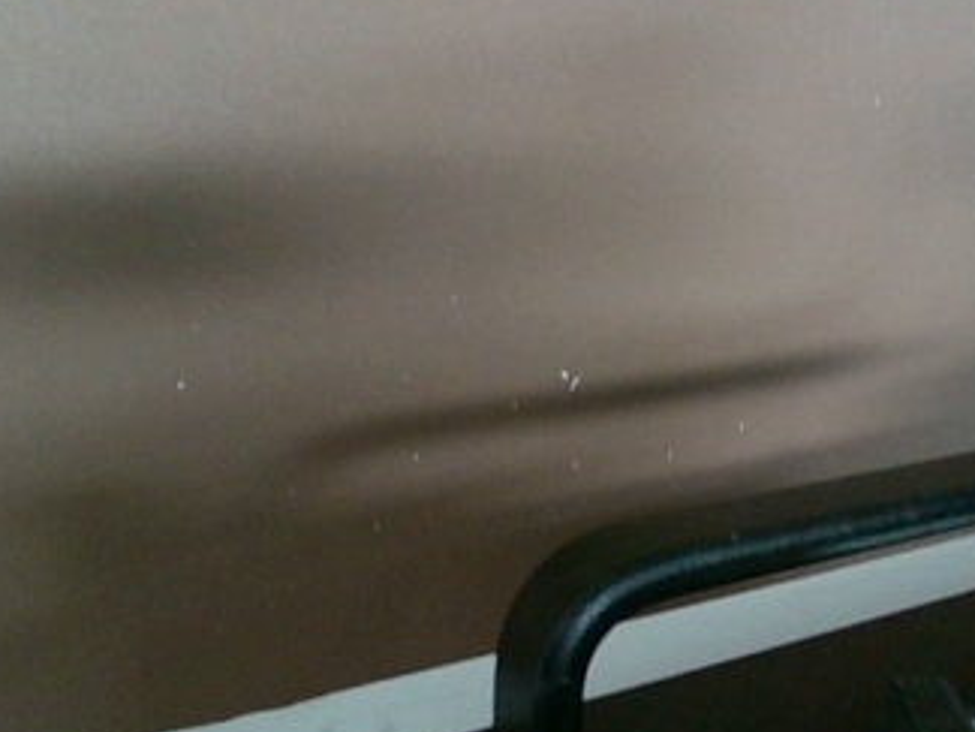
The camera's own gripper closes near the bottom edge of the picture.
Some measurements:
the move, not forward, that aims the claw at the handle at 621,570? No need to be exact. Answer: 11 mm to the right, 19 mm up
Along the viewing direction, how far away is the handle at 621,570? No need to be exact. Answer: 161 mm
